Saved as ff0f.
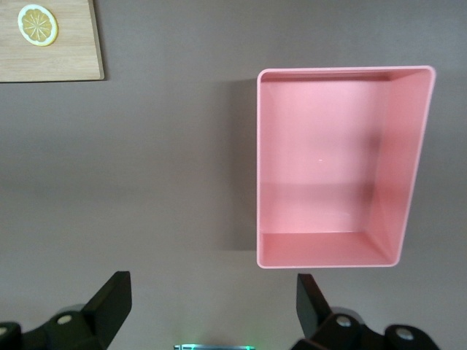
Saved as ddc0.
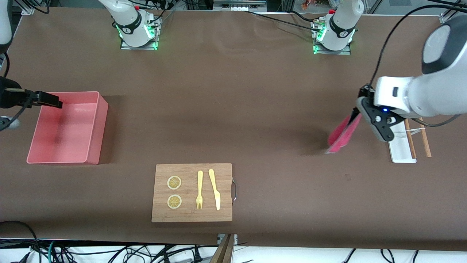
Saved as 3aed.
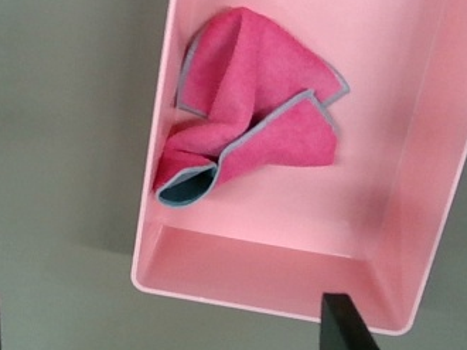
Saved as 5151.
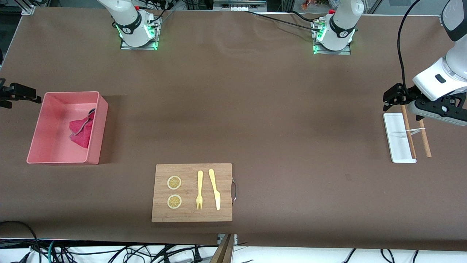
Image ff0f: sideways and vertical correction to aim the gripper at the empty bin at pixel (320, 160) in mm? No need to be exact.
right by 171 mm, then up by 46 mm

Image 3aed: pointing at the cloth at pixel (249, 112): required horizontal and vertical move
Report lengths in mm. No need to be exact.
right by 57 mm, then up by 15 mm

